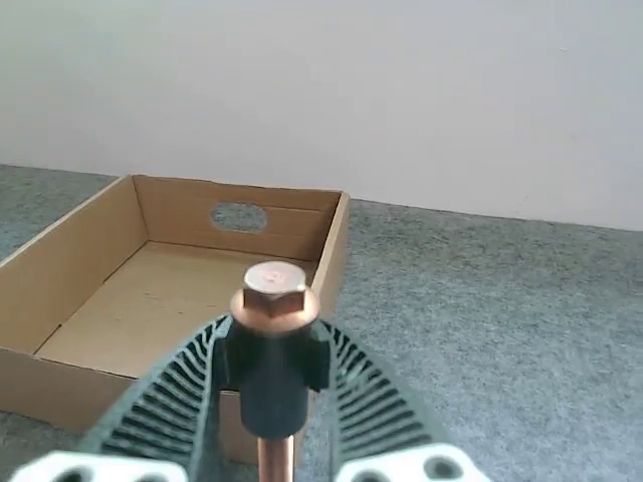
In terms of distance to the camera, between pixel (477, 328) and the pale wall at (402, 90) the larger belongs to the pale wall at (402, 90).
